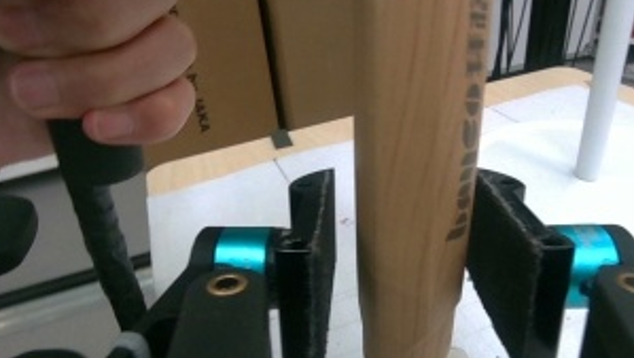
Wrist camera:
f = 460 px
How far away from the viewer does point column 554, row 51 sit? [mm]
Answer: 1301 millimetres
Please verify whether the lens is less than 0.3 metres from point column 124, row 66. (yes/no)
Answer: yes
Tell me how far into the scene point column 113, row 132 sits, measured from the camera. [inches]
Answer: 6.2 inches
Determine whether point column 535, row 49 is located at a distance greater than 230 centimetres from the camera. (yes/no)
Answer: no
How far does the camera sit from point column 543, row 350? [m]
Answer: 0.075 metres
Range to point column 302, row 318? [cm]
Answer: 7.7 centimetres
